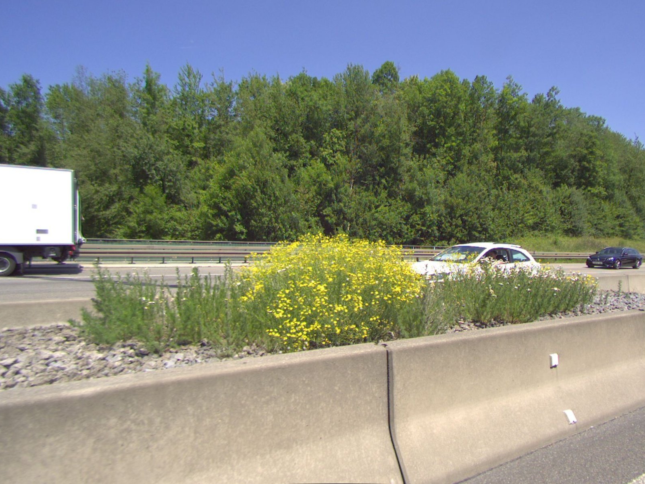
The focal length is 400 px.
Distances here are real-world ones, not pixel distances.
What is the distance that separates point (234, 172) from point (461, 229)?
2190 cm

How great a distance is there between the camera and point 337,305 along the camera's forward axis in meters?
3.17

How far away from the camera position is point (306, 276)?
3.68 meters

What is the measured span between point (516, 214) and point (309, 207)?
2264 cm

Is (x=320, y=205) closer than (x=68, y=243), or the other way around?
(x=68, y=243)

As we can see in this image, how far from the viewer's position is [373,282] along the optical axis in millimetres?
3133

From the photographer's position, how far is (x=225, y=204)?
28.1 m

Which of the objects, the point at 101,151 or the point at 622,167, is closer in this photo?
the point at 101,151

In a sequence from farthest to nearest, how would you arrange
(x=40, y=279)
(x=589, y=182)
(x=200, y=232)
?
(x=589, y=182) → (x=200, y=232) → (x=40, y=279)

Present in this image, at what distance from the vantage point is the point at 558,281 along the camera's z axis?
5.21 metres

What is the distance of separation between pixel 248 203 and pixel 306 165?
13203 mm

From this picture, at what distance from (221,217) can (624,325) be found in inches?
1025

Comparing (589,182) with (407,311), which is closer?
(407,311)

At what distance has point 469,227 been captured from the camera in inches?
1522

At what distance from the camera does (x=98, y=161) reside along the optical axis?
35.9 metres

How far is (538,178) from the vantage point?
4836 centimetres

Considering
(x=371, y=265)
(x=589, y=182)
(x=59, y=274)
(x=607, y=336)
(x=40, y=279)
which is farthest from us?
(x=589, y=182)

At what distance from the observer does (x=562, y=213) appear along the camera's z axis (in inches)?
1927

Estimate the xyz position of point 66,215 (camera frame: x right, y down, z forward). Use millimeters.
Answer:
(-8867, -889, 14215)

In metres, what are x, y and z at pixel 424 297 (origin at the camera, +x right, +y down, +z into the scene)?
(0.83, 0.44, 3.21)

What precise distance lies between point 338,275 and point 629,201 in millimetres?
79754

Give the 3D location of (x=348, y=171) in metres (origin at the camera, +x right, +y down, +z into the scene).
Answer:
(2.61, -6.84, 40.30)

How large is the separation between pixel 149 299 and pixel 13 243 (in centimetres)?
1291
